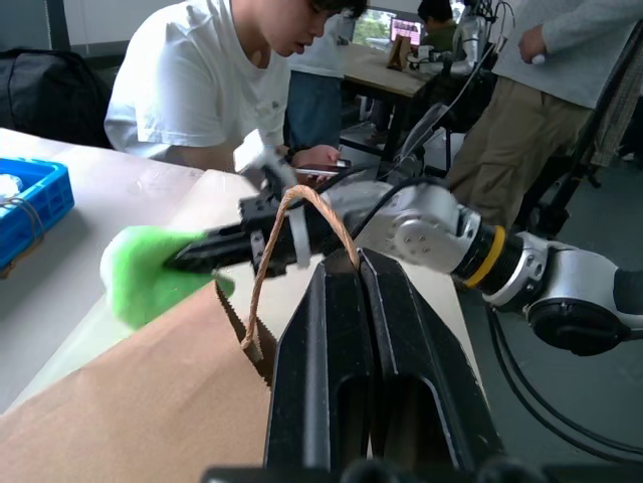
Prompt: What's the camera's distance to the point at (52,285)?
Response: 375 mm

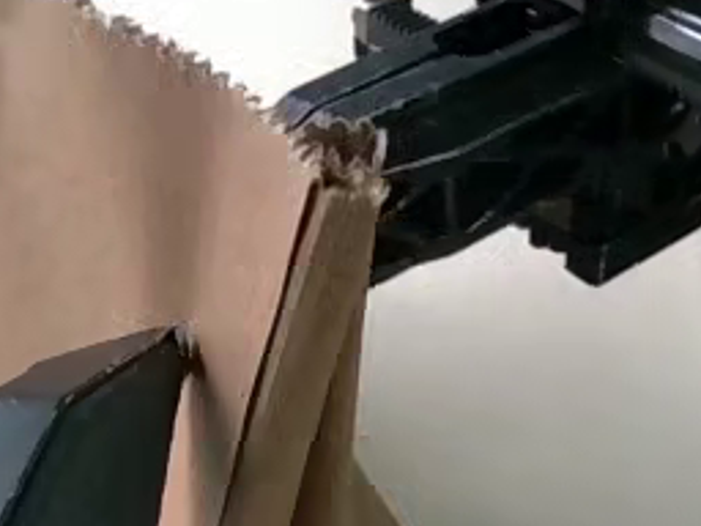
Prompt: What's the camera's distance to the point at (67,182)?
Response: 106 mm

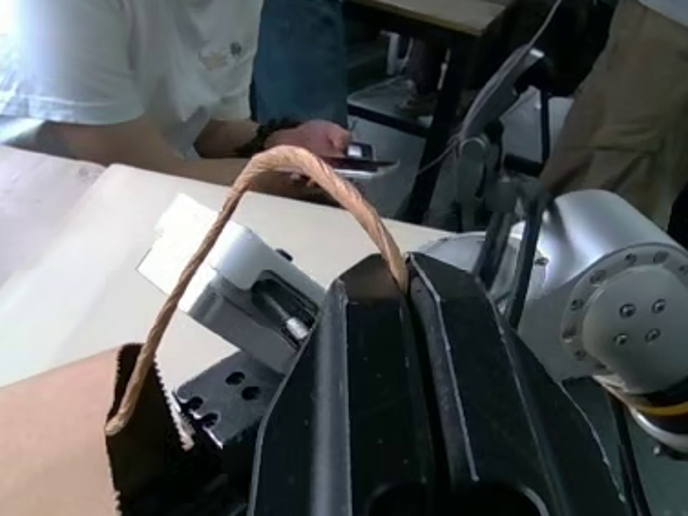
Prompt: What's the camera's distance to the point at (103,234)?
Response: 538 mm

